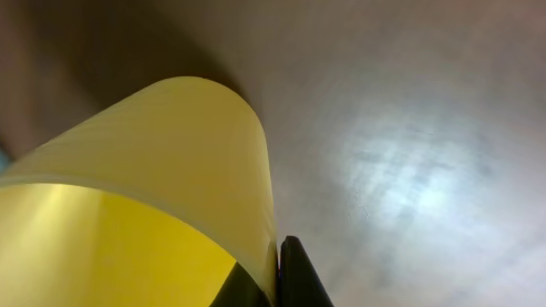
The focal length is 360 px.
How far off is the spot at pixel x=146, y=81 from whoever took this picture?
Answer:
13.9cm
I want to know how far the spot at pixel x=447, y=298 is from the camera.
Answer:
19.4cm
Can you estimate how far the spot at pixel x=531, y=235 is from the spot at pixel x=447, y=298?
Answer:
5.2cm
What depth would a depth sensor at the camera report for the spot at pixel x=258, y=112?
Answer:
14.6cm
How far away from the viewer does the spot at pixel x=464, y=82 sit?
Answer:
14.2cm
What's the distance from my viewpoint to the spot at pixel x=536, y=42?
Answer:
13.5cm
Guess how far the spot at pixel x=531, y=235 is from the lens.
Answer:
17.7cm
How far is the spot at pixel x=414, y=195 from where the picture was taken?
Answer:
16.5cm
